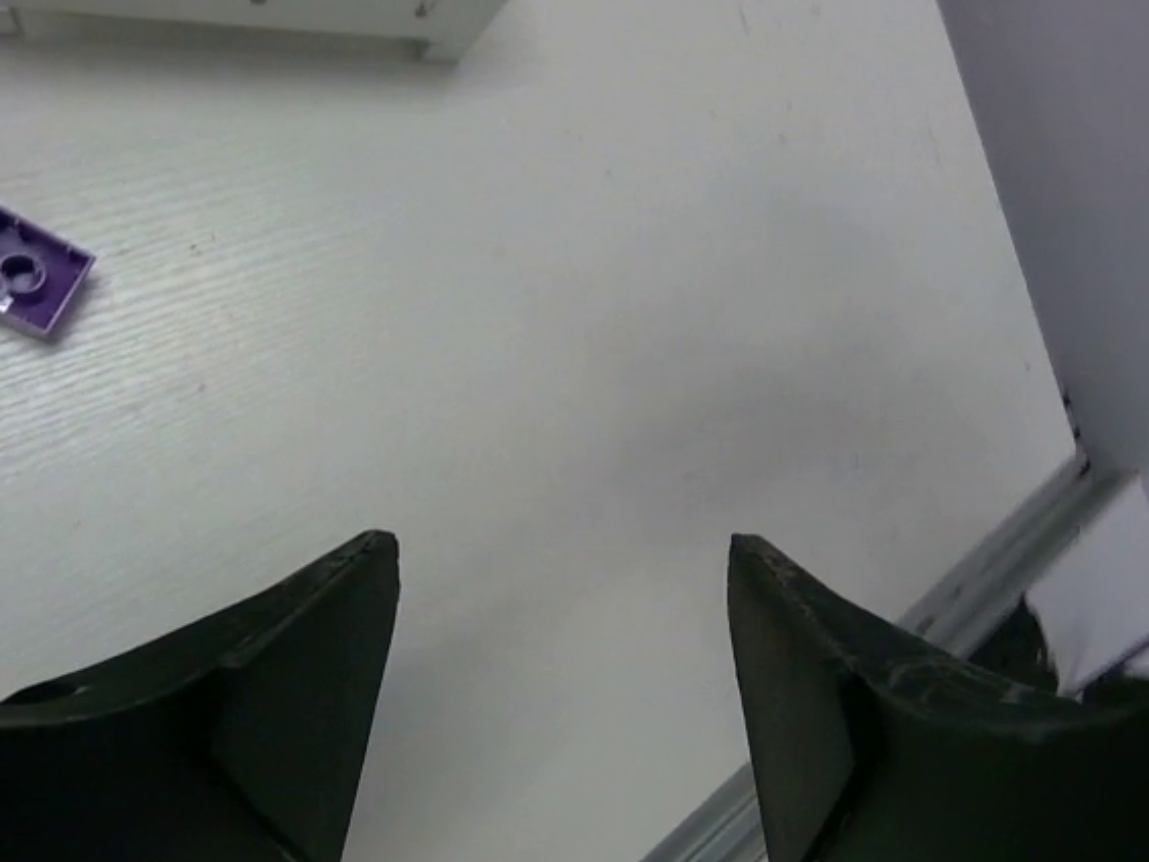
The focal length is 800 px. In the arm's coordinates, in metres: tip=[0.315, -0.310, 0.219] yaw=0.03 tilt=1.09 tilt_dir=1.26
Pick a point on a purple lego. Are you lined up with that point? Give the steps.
Purple lego: pixel (17, 274)
Where the gripper would land if lowered straight down: (303, 545)
Gap right in the picture: about -0.100 m
Gap up in the picture: about 0.089 m
Picture right, in the arm's axes = (cos(yaw), sin(yaw)) = (cos(0.03), sin(0.03)) = (1.000, 0.030)
Picture up, in the arm's axes = (-sin(yaw), cos(yaw)) = (-0.030, 1.000)
Move = gap right * picture right + gap up * picture up = -0.100 * (1.000, 0.030) + 0.089 * (-0.030, 1.000) = (-0.103, 0.086) m
New position = tip + move = (0.315, -0.310) + (-0.103, 0.086) = (0.212, -0.224) m
Distance to move = sqrt((-0.103)^2 + 0.086^2) = 0.134 m
Lined up (within 0.02 m)? 0.134 >= 0.02, so no
